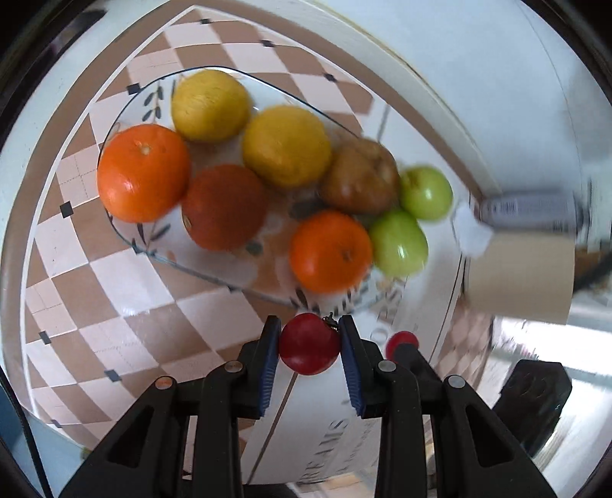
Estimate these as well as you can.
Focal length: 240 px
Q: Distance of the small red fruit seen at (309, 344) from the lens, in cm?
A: 10.7cm
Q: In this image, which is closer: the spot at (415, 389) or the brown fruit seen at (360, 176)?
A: the spot at (415, 389)
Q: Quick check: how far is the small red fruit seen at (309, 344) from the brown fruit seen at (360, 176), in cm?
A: 11.2cm
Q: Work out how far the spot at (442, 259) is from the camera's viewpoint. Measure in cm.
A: 29.8cm
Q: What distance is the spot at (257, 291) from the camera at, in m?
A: 0.163m
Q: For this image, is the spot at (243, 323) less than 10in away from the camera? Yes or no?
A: yes
